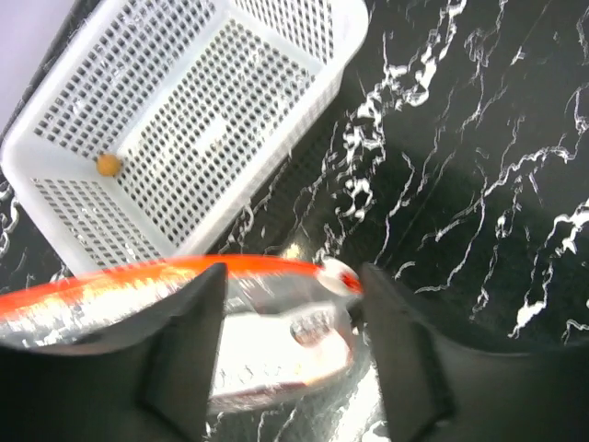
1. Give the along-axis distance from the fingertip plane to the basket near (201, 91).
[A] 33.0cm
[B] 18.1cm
A
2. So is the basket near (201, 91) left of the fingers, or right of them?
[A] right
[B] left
B
